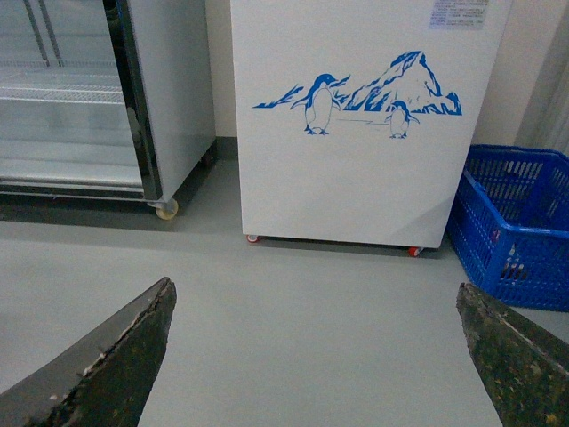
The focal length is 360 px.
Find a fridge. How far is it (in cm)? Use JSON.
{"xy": [360, 93], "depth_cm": 70.0}
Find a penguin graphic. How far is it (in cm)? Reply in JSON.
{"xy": [318, 102], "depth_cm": 71.5}
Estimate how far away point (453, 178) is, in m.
0.778
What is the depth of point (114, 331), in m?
0.075
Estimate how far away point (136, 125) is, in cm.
78.7
